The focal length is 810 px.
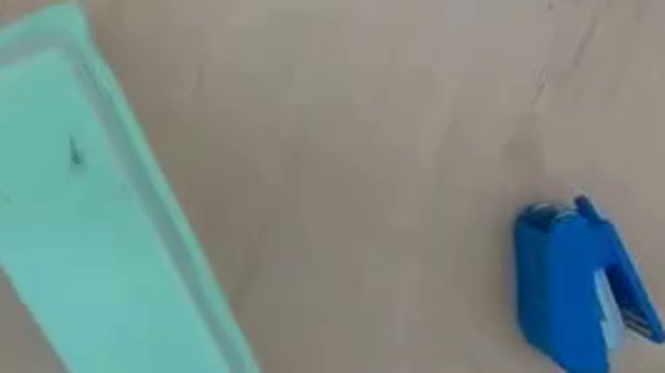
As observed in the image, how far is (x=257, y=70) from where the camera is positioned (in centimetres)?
18.3

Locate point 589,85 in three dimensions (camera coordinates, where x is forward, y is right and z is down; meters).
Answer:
(0.200, 0.055, -0.022)

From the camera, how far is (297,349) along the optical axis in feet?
0.648

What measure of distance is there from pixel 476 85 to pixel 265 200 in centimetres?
5.3

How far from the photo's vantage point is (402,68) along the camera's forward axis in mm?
190

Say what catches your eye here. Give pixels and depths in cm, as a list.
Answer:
- mint-green stapler (78,222): 13.4 cm
- small blue stapler (579,292): 18.8 cm

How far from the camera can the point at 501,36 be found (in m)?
0.193

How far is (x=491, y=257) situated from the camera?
203mm

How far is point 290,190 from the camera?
18.9cm

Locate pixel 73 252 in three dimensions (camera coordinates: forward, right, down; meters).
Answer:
(0.135, -0.045, 0.011)

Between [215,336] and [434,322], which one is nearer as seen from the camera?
[215,336]

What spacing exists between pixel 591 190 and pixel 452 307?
0.041m

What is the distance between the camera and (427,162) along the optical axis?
195 millimetres

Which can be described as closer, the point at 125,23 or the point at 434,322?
the point at 125,23

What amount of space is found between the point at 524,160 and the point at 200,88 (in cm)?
7.6

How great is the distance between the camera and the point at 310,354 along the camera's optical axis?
0.651 ft

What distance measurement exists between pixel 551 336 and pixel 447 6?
7.6 centimetres
